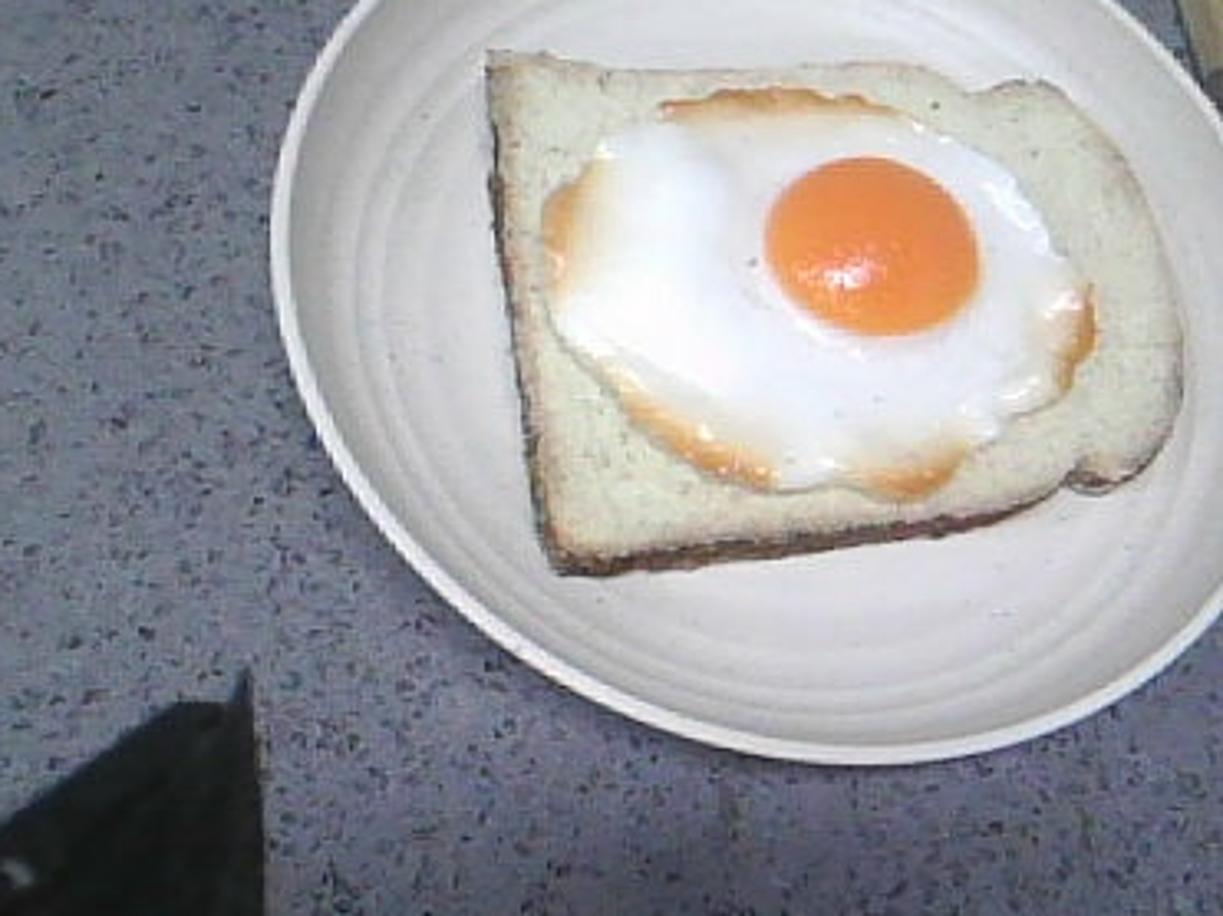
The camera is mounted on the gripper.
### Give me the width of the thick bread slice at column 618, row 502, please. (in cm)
approximately 13.5 cm

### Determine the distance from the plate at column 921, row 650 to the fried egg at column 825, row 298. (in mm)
approximately 68 mm

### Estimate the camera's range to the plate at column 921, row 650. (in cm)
approximately 29.7 cm

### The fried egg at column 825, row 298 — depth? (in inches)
approximately 11.9 in

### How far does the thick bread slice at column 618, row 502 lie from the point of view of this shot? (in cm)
approximately 28.5 cm

